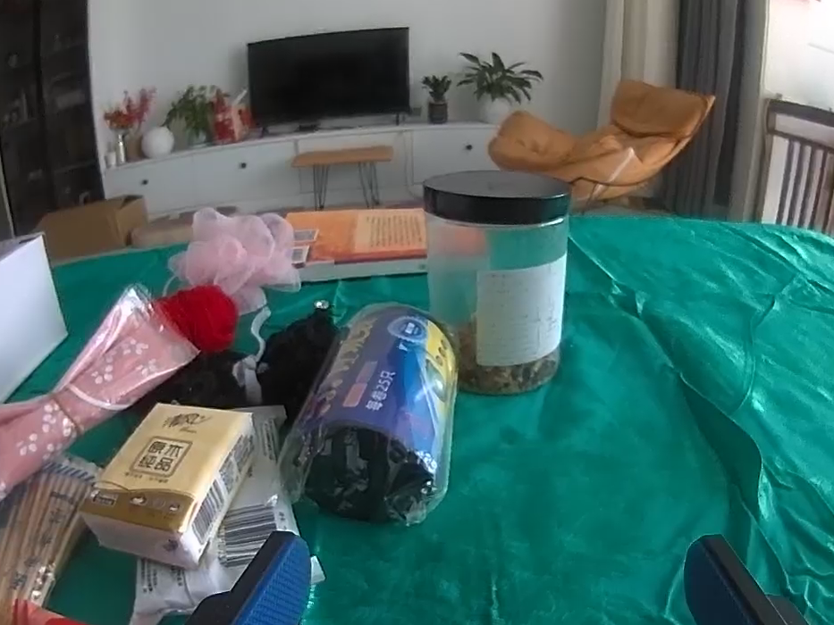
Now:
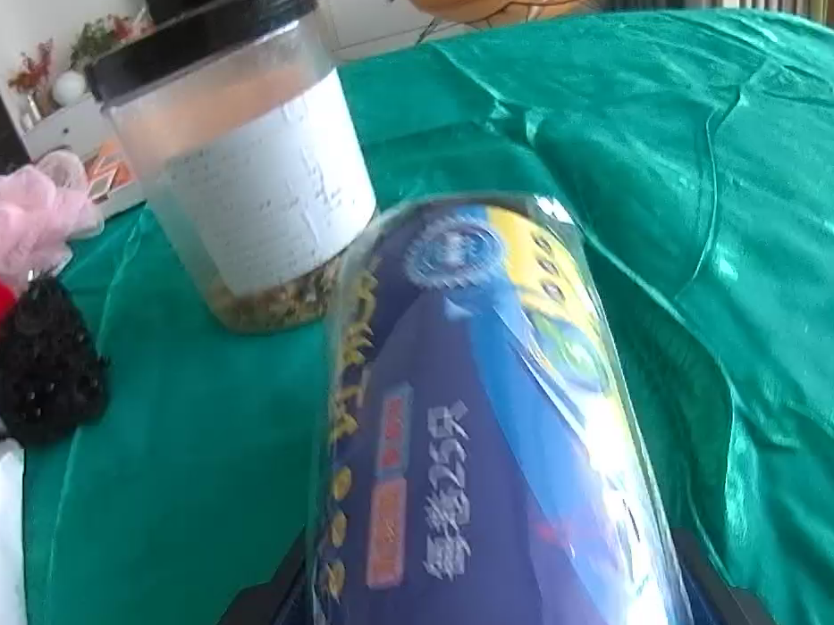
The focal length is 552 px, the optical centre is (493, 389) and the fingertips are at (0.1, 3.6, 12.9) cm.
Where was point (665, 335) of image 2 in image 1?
[726, 430]
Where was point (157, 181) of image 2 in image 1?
[457, 281]
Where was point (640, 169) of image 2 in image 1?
[711, 344]
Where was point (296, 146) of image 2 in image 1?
[548, 288]
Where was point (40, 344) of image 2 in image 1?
[320, 353]
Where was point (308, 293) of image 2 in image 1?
[519, 376]
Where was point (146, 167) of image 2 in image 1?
[450, 269]
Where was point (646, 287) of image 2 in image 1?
[717, 406]
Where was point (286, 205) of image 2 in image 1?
[533, 320]
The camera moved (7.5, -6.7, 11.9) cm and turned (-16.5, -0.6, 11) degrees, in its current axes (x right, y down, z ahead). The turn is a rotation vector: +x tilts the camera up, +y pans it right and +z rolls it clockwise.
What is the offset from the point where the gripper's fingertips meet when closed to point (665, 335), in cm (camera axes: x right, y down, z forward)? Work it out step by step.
Same point in image 1: (726, 430)
Lens distortion: small
With the camera's turn undone = (726, 430) rotated by (16.5, 0.6, -11) degrees = (729, 222)
Disparity in y = 222 − 335 = -113 px
Pixels from centre = 222 − 389 = -167 px
Depth = (focal length × move down − pixels from centre × move ahead) / disparity = (552 × (-6.7) − (-167) × 11.9) / (-113) = (-3698.4 − (-1987.3)) / (-113) = -1711.1 / (-113) = 15.1 cm
Right of the camera ≈ 4.9 cm
Down from the camera ≈ -1.5 cm
From the fingertips = (right, down, depth) − fingertips = (4.9, -1.5, 15.1) − (0.1, 3.6, 12.9) = (4.8, -5.1, 2.2) cm
Between the fingers? no
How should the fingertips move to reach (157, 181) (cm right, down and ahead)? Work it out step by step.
Same point in image 1: (457, 281)
Lens distortion: too large to triangulate
Depth by eye ≈ 14.4 cm
Right of the camera ≈ -10.8 cm
Down from the camera ≈ -6.7 cm
From the fingertips = (right, down, depth) − fingertips = (-10.8, -6.7, 14.4) − (0.1, 3.6, 12.9) = (-10.9, -10.3, 1.5) cm
Between the fingers? no
